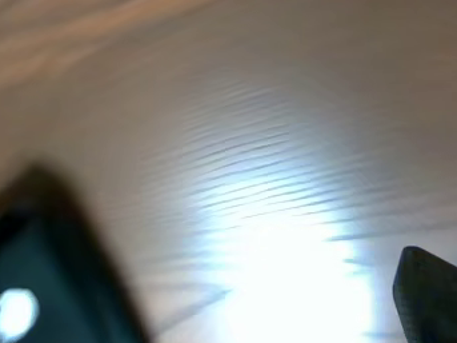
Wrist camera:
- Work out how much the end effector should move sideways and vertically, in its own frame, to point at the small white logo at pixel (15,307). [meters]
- Left 0.125 meters, down 0.188 meters.
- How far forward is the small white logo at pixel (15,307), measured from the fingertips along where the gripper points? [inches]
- 6.6 inches.
